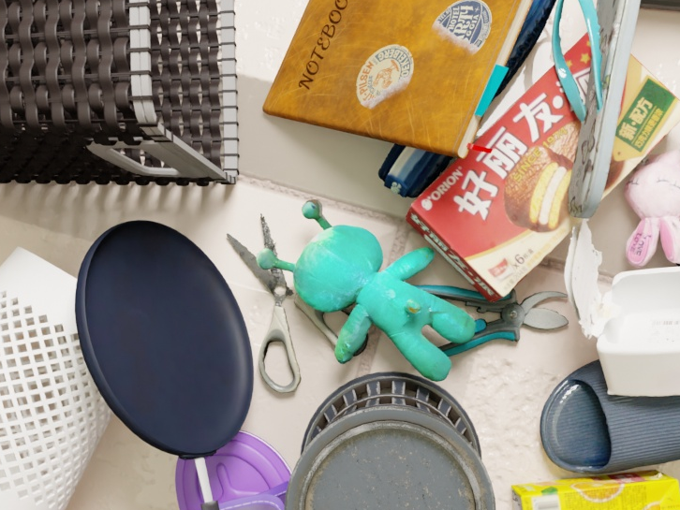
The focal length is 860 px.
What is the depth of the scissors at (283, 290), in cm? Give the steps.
Edges: (261, 215), (287, 394)
Actual size across the view ≈ 16.6 cm
Size in pixels = √((287 − 261)² + (394 − 215)²) = 181 px
Depth = focal length × actual size ÷ size in pixels = 860 × 16.6 ÷ 181 = 78.9 cm
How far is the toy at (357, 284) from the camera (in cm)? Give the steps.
Edges: (306, 201), (465, 342)
Actual size across the view ≈ 18.4 cm
Size in pixels = √((465 − 306)² + (342 − 201)²) = 213 px
Depth = focal length × actual size ÷ size in pixels = 860 × 18.4 ÷ 213 = 74.3 cm
